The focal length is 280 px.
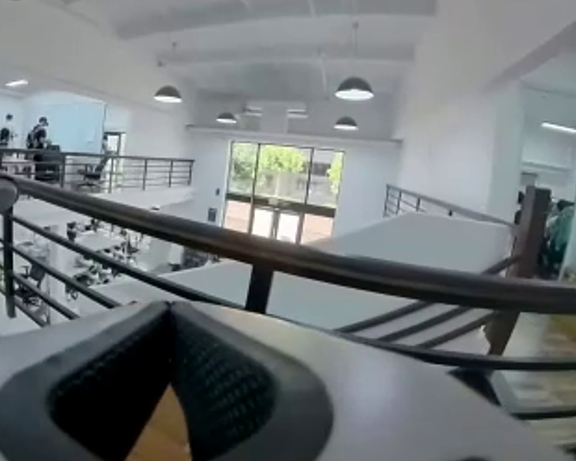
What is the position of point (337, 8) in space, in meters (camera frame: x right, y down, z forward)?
(0.951, -3.038, 3.440)

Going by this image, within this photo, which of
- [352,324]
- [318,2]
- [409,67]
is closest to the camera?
[352,324]

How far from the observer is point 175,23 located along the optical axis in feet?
11.94

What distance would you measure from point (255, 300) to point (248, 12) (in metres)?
4.45

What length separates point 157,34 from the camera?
3775 mm

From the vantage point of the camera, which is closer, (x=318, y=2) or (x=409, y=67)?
(x=318, y=2)

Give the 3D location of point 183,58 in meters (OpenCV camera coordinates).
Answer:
(-1.914, -3.432, 4.684)

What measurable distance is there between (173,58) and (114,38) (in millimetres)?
1323

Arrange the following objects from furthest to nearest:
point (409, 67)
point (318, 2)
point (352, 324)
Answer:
1. point (409, 67)
2. point (318, 2)
3. point (352, 324)

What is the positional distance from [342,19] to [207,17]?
218.0 centimetres

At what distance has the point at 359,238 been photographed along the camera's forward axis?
7.359ft

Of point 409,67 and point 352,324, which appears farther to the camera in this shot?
point 409,67

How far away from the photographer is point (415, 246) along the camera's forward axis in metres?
2.19

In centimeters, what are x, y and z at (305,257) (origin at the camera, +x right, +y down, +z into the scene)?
(4.5, 6.9, 77.2)

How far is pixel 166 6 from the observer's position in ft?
10.80

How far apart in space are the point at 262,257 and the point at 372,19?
4547mm

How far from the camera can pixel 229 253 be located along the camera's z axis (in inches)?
31.56

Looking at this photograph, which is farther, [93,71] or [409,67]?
[409,67]

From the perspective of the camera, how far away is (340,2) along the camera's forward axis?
339.7 centimetres

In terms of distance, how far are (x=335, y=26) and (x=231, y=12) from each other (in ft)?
5.65

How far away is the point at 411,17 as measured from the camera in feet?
11.66

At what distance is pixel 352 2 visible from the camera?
329.5cm

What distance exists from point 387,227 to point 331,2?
3.33 metres
